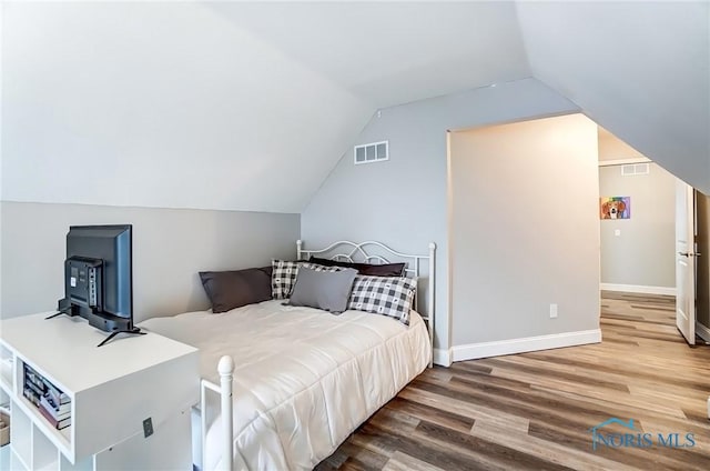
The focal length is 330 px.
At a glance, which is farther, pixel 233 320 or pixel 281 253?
pixel 281 253

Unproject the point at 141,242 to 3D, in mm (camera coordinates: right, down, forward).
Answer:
(-1634, 55, 2498)

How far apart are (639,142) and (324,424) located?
255 cm

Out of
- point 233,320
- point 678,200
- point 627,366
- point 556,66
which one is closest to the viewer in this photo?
point 556,66

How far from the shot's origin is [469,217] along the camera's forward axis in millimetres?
3025

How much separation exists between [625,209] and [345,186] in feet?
18.2

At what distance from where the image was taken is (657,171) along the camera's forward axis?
221 inches

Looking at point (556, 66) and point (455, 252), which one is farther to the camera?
point (455, 252)

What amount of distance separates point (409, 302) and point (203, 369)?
1547 mm

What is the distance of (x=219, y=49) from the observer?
187cm

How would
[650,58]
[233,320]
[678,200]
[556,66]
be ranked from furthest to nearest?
[678,200], [233,320], [556,66], [650,58]

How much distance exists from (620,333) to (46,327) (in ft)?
16.2

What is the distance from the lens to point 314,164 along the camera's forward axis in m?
3.31

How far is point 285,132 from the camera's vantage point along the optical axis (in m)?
2.80

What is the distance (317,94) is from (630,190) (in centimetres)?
615

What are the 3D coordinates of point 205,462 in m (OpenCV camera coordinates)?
(-0.53, 0.80, 1.16)

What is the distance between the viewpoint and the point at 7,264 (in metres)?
1.91

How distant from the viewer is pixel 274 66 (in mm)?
2162

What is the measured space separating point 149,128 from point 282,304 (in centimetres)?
162

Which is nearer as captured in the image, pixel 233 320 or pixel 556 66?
pixel 556 66

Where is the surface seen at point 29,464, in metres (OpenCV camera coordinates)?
(-1.26, 0.89, 1.27)

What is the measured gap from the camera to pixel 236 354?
1668mm

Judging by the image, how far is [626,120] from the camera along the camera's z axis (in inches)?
74.2
